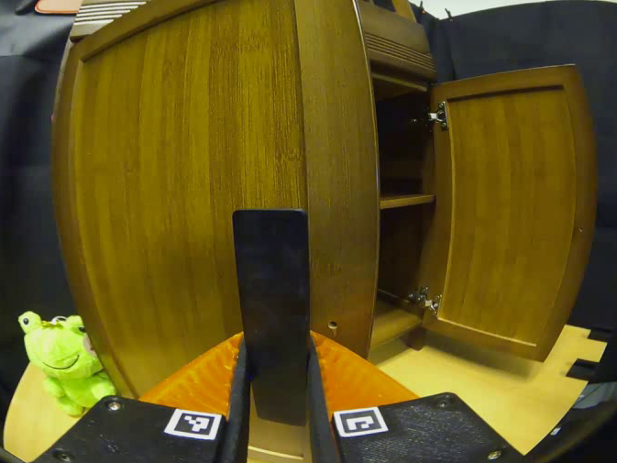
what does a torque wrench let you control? How tightly a fastener is turned
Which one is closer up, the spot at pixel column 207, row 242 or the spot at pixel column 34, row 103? the spot at pixel column 207, row 242
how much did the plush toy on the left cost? Can't tell the toy's price from a photo.
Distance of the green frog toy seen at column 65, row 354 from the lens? about 10.8in
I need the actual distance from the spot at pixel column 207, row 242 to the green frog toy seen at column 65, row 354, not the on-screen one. about 14.3in
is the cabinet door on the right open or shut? It's open, swung out on its hinges.
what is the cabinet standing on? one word Floor
